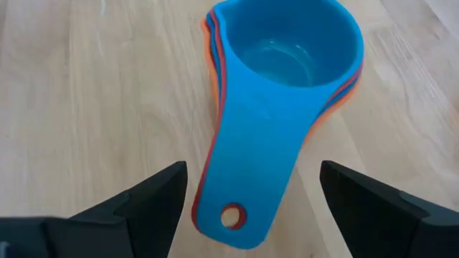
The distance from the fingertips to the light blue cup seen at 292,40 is 7.6 cm.
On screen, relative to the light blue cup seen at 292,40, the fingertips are lower.
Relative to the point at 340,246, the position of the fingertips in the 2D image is higher.
